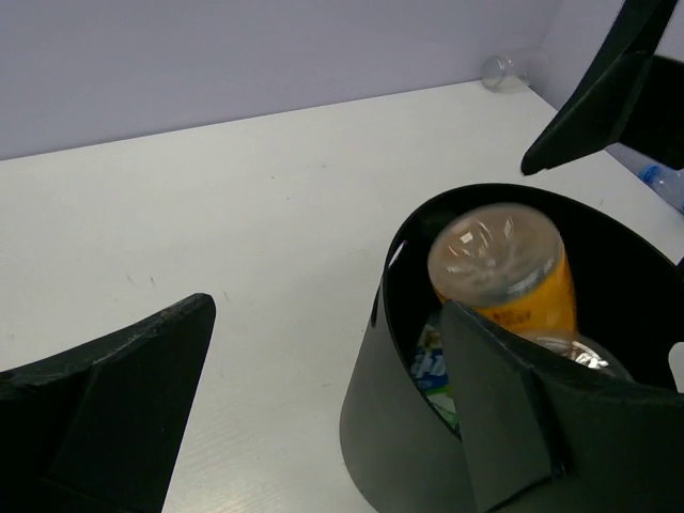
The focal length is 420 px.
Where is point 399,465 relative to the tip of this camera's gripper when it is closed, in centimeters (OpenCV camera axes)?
(4.1, 10.8, 10.5)

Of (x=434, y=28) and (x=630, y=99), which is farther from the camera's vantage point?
(x=434, y=28)

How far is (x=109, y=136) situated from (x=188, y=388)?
23.49 inches

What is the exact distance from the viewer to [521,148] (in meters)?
0.737

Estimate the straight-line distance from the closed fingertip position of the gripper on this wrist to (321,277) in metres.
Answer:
0.363

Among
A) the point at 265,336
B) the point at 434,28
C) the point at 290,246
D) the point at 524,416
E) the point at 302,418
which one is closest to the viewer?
the point at 524,416

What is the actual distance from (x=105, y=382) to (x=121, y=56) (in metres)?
0.581

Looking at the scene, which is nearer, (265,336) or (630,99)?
(630,99)

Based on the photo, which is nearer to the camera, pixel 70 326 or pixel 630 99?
pixel 630 99

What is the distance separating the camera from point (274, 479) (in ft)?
1.222

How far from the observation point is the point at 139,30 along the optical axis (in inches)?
20.36

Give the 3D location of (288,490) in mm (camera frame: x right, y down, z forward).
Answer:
(-48, 203, 369)

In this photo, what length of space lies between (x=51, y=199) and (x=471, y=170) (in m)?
0.602

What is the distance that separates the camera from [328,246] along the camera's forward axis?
543 millimetres

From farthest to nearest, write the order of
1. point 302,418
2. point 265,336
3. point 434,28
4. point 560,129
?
1. point 434,28
2. point 265,336
3. point 302,418
4. point 560,129

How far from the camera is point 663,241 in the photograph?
642mm

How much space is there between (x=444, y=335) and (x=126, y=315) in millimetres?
403

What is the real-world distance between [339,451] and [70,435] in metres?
0.359

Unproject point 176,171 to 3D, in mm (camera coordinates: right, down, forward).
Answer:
(-231, -125, 585)

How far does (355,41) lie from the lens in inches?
26.07

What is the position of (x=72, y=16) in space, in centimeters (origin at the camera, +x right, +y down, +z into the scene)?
(-31.0, -28.0, 47.7)

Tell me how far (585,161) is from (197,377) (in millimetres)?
798

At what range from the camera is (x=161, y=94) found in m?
0.591

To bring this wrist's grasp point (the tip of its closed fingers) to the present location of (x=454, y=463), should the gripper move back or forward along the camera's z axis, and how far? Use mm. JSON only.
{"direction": "forward", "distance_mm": 45}

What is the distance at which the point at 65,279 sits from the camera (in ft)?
1.513

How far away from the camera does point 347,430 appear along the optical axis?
1.181 feet

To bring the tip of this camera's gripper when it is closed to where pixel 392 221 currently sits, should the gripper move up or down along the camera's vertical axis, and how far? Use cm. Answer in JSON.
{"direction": "up", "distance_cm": 7.1}
